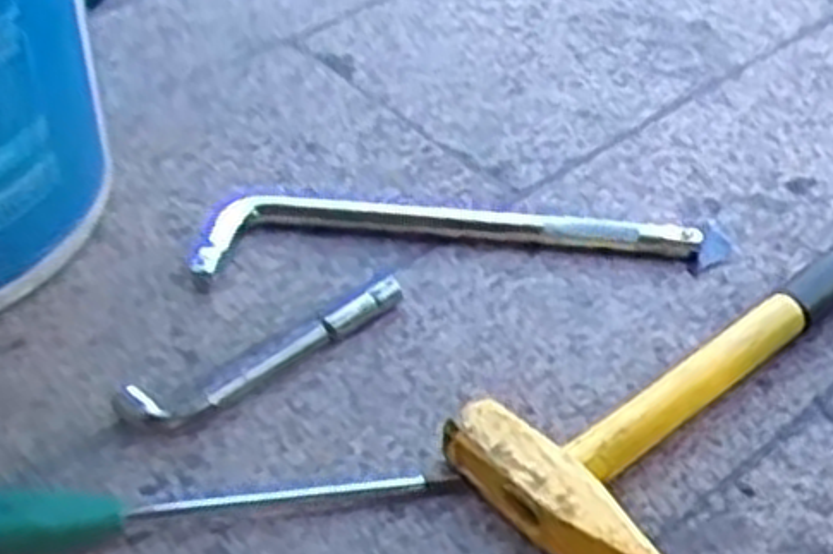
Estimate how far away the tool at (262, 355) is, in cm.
56.9
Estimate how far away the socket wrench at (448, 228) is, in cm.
63.3
